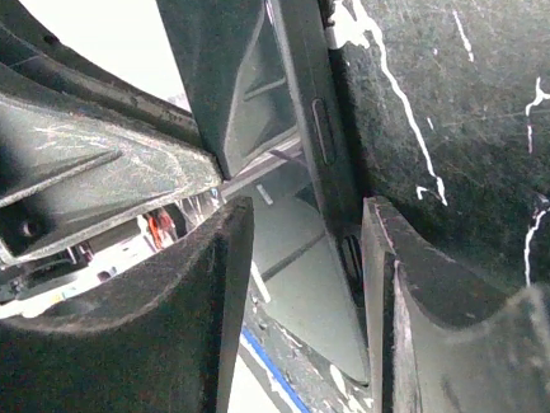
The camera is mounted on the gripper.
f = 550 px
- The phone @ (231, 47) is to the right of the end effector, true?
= Nope.
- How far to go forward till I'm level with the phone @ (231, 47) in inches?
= 1.4
